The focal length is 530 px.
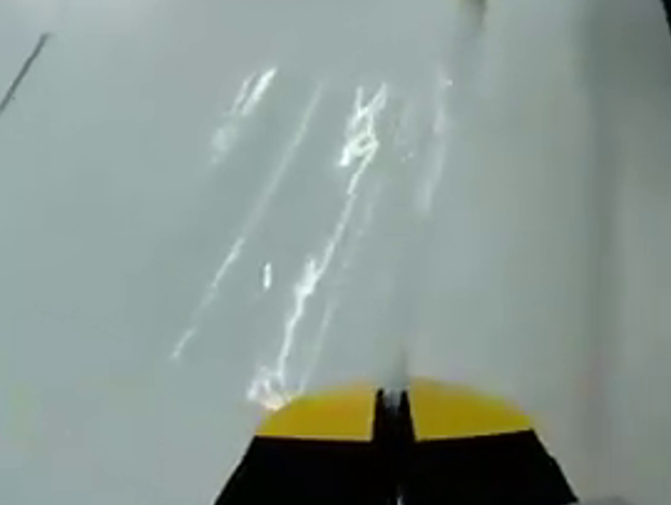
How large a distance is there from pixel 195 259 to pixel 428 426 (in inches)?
7.63

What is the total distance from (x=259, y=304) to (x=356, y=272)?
48 mm

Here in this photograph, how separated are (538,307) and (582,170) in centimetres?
6.3

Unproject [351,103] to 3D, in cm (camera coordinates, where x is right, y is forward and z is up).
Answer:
(0.8, 26.9, 7.8)

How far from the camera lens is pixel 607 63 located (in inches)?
8.56

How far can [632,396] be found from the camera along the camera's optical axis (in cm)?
16.1

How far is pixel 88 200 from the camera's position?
0.32m

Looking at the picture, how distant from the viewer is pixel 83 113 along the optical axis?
1.231 ft

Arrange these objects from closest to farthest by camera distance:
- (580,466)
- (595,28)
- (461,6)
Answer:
(580,466) < (595,28) < (461,6)

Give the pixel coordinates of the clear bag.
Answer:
(321,190)

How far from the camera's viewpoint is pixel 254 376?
224 millimetres

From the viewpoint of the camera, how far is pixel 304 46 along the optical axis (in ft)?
1.00

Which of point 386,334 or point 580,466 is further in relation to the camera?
point 386,334

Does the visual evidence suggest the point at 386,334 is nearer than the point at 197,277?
Yes

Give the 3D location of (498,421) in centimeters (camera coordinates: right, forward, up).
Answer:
(2.9, 9.2, -3.2)

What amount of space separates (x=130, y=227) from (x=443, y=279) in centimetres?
18.5

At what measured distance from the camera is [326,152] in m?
0.26

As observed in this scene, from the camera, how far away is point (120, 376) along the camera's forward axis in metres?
0.25
